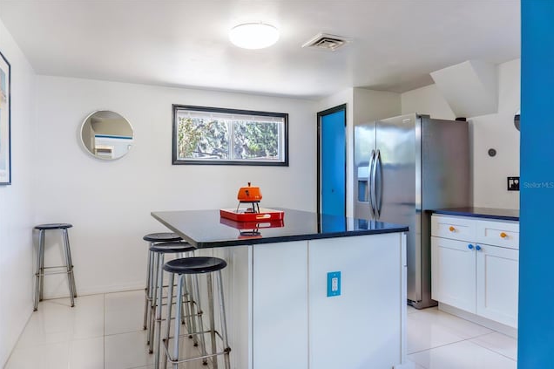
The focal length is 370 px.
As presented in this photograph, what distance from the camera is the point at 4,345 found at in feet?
8.17

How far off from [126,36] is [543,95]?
110 inches

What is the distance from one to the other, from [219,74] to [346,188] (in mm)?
2083

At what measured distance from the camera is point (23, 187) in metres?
3.21

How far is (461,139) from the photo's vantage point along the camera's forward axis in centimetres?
382

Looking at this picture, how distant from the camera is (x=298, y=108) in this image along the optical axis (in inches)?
203

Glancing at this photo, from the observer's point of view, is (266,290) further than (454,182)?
No

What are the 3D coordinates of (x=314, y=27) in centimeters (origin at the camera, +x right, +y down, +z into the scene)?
(27, -116, 272)

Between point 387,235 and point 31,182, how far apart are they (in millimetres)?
3410

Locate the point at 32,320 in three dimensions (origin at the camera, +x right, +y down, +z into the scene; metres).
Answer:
(-2.17, 1.21, 3.27)

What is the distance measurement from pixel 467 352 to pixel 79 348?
2809 mm

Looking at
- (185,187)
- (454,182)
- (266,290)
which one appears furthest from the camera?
(185,187)

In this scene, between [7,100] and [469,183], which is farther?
[469,183]

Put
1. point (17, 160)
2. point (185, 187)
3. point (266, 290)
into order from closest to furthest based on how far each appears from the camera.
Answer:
point (266, 290), point (17, 160), point (185, 187)

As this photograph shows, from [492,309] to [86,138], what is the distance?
4249mm

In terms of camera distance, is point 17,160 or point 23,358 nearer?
point 23,358

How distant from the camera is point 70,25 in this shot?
2.69 meters

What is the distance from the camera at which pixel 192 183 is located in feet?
14.9

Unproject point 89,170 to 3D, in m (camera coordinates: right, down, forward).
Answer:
(-2.08, -0.15, 4.08)

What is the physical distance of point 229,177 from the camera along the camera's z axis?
474 centimetres

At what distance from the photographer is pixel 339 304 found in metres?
2.04

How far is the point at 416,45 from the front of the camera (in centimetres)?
310

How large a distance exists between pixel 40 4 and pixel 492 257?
3747 millimetres
